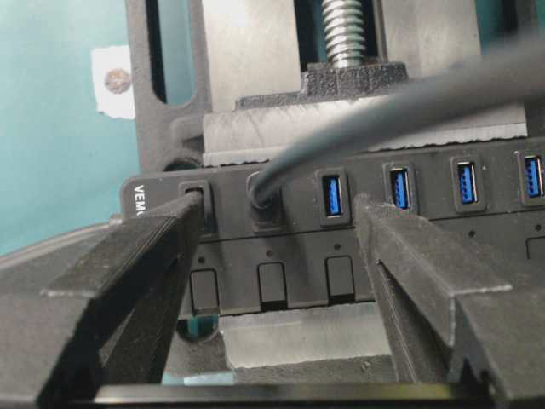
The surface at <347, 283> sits 16.8 cm from the camera.
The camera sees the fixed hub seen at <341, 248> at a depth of 16.8 cm.
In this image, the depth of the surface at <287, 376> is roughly 17.5 cm.
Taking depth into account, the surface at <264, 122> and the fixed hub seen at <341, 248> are 4.5 cm apart.
